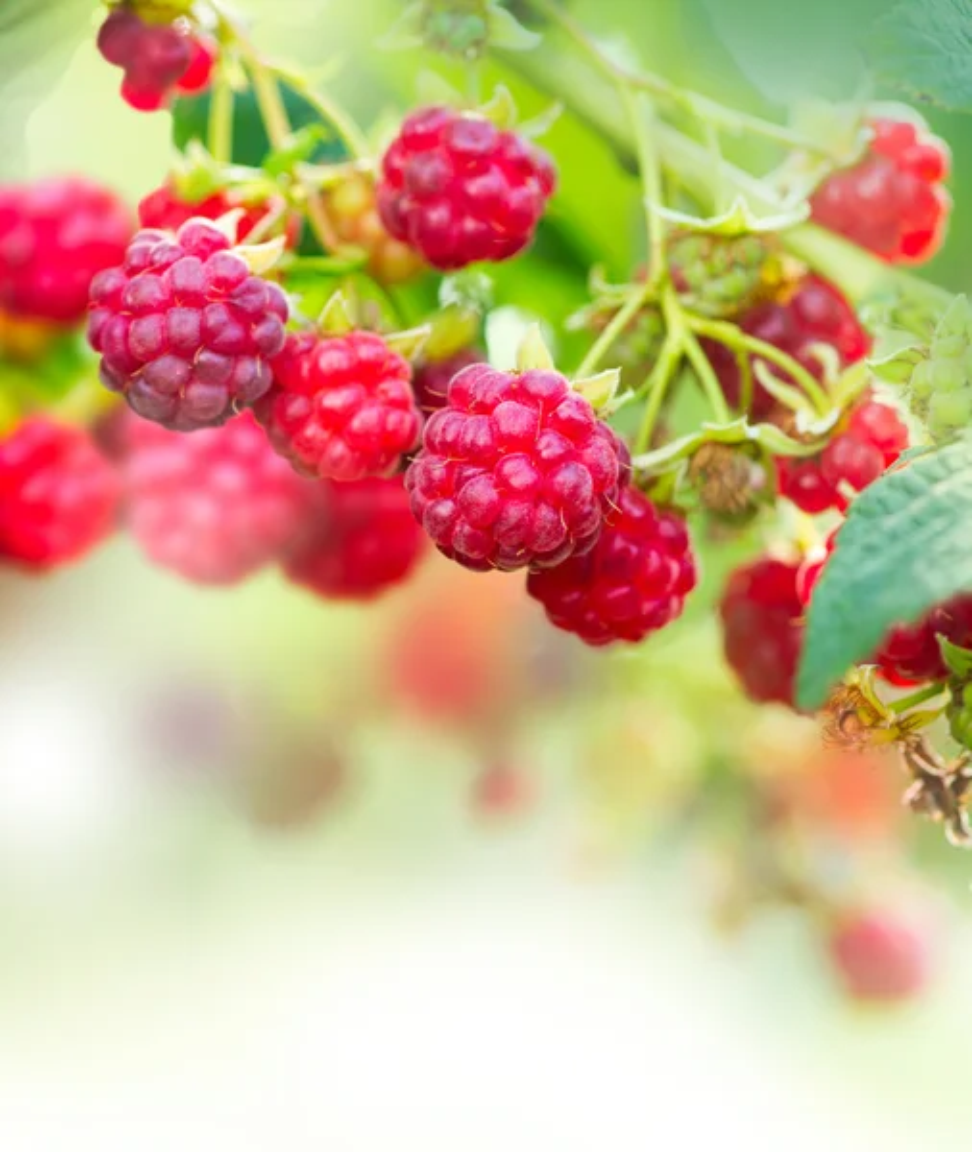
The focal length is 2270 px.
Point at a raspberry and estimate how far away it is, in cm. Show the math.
Pixel: (513, 471)
Opposite edges: (412, 498), (619, 444)
Size in the image = √((619 - 412)² + (498 - 444)²) = 214 px
Real size ≈ 2.0 cm
Distance = focal length × real size / size in the image = 2270 × 2.0 / 214 = 21.2 cm
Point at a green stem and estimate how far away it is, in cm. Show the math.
Pixel: (765, 354)
Opposite edges: (688, 317), (830, 402)
Size in the image = √((830 - 688)² + (402 - 317)²) = 165 px
Real size ≈ 1.7 cm
Distance = focal length × real size / size in the image = 2270 × 1.7 / 165 = 23.4 cm
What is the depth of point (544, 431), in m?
0.208
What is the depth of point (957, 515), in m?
0.184
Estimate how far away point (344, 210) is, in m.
0.249
